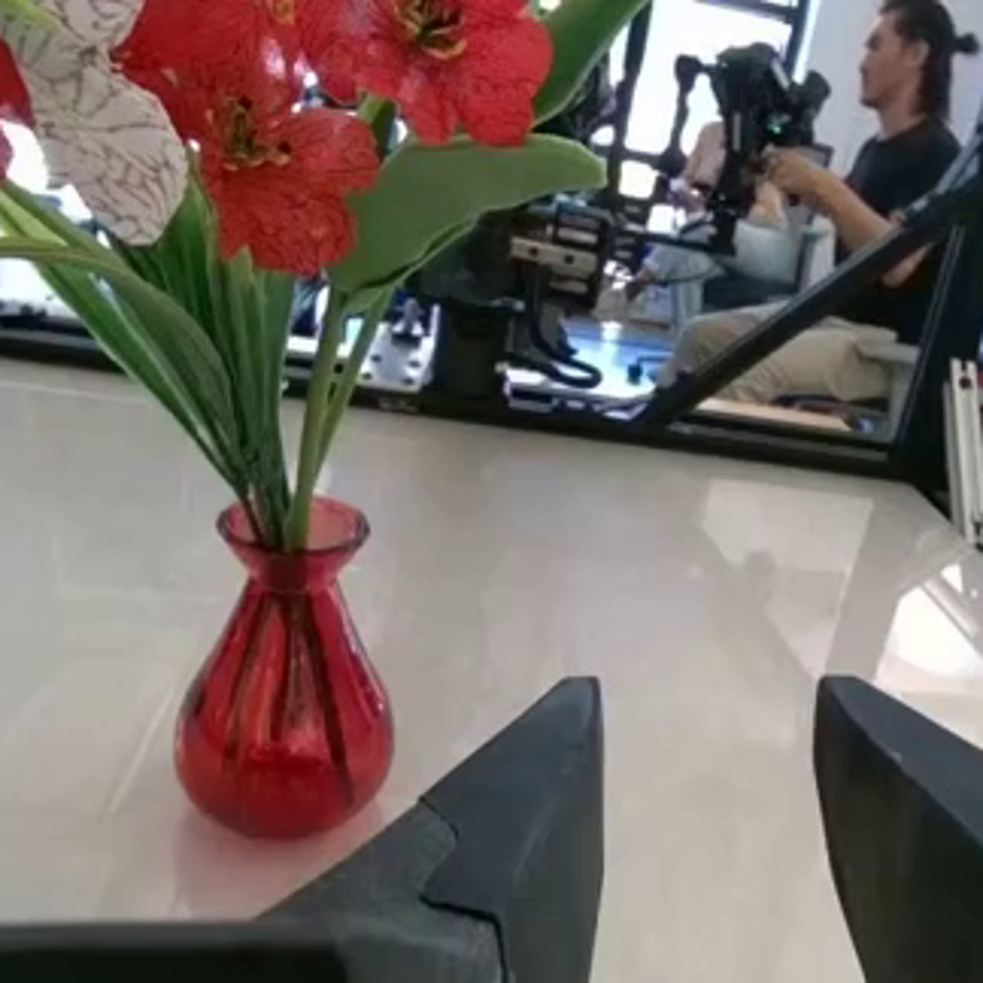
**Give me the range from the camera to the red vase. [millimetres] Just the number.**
304

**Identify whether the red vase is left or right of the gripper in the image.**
left

